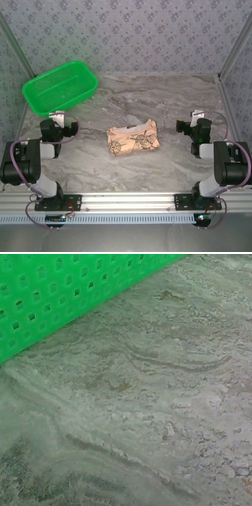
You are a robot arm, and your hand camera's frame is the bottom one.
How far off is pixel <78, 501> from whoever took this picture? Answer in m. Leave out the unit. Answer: 0.15
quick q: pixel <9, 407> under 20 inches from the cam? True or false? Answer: True.
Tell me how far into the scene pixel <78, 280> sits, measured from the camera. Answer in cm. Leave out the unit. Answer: 16
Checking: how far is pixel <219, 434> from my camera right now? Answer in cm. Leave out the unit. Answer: 16
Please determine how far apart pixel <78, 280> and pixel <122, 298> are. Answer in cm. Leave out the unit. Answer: 5
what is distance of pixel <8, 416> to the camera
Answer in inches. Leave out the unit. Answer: 7
